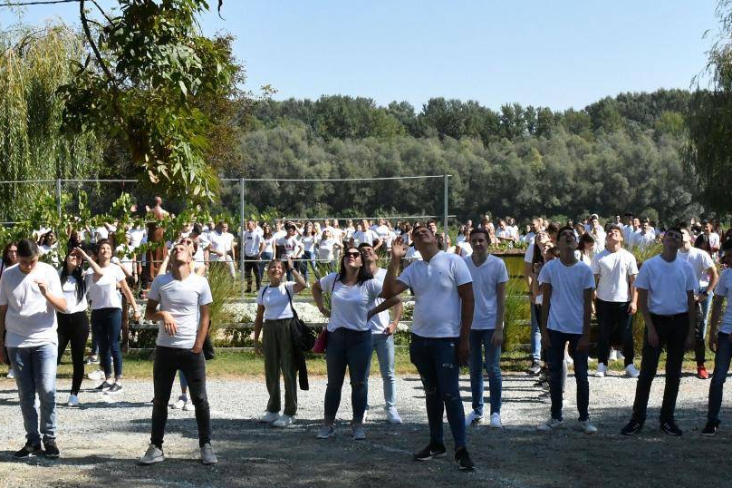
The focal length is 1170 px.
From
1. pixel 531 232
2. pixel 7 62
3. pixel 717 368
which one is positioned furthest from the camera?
pixel 7 62

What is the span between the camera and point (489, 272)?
11.4m

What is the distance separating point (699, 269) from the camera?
564 inches

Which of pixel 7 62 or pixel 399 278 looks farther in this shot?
pixel 7 62

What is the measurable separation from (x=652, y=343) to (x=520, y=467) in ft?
6.75

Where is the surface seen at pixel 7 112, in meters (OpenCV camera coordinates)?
(-7.73, -2.84, 25.44)

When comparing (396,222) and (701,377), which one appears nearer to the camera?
(701,377)

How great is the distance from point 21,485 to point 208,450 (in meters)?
1.48

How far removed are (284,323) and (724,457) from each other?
4.22 m

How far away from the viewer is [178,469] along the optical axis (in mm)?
9117

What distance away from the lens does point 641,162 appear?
68.2 meters

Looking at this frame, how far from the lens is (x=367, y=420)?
11577mm

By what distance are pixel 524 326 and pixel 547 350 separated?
6.32 m

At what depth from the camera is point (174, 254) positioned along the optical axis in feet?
31.3

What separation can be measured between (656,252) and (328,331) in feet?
25.8

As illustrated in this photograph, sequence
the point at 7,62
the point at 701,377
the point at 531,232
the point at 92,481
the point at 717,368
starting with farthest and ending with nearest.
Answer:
the point at 7,62
the point at 531,232
the point at 701,377
the point at 717,368
the point at 92,481

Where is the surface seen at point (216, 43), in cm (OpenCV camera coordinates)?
(-102, -137, 808)

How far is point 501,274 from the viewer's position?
11298 millimetres

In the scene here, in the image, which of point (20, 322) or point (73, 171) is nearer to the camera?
point (20, 322)

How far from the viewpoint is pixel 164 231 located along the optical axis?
49.3 feet

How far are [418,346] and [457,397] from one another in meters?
0.52

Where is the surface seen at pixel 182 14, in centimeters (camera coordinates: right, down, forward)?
(-121, -152, 779)

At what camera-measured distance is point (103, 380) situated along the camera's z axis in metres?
13.5
